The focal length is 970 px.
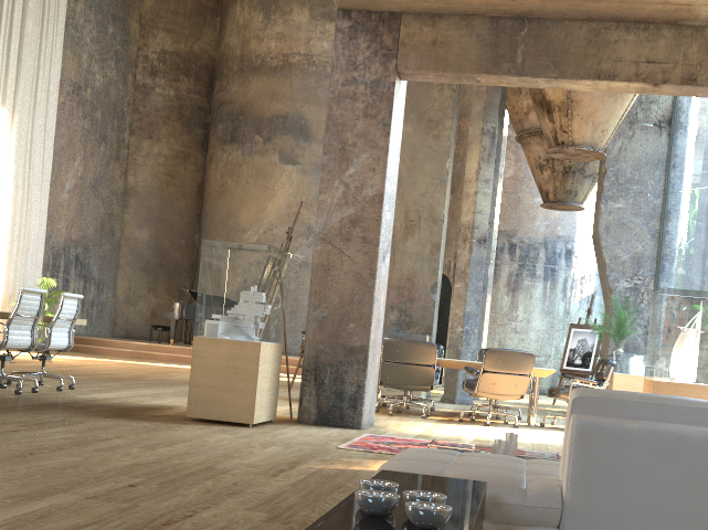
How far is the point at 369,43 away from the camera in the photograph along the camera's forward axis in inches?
361

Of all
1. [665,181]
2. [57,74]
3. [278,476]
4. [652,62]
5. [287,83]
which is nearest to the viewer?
[278,476]

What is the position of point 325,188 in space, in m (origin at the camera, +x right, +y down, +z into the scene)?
(-0.26, -0.70, 9.13)

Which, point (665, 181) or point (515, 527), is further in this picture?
point (665, 181)

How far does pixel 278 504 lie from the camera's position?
455 cm

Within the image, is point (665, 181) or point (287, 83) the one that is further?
point (287, 83)

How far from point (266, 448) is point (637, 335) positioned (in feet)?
30.8

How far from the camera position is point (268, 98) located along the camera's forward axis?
23488 mm

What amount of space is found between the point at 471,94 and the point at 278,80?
14.8ft

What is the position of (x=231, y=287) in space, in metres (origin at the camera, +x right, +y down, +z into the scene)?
(-5.63, 1.07, 44.92)

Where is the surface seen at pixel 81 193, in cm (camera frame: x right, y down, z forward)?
(-600, -154, 2184)

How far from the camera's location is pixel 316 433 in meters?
8.14

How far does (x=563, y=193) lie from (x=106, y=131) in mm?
10965

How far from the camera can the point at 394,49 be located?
9.13 meters

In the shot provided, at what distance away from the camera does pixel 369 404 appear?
30.1 ft

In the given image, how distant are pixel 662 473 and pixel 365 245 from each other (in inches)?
232

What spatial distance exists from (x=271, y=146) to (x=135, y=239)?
13.5 ft

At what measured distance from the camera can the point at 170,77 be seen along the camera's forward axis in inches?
972

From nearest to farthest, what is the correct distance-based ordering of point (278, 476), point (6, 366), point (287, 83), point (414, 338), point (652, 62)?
point (278, 476)
point (652, 62)
point (6, 366)
point (287, 83)
point (414, 338)

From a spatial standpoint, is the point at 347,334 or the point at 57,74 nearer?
the point at 347,334

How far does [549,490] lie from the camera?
3354 millimetres

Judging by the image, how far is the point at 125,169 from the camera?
2405cm

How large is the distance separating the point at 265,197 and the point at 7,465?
18.5 m
